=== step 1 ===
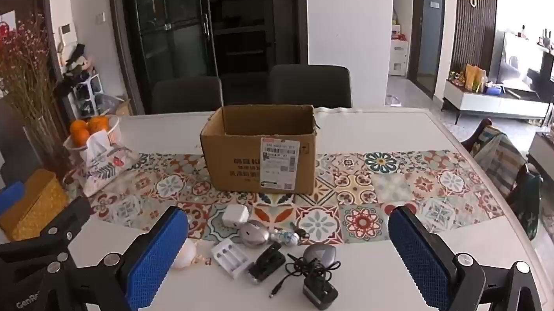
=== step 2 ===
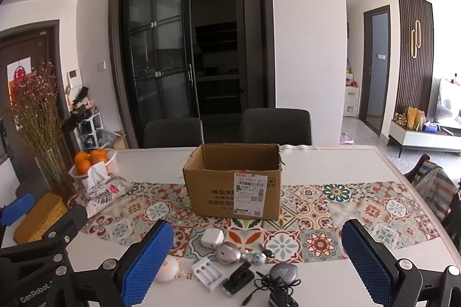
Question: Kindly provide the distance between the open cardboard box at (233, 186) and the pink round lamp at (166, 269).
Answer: Roughly 243 millimeters.

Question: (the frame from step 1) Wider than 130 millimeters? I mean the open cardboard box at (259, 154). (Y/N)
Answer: Y

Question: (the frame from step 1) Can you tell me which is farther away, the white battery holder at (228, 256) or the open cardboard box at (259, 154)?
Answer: the open cardboard box

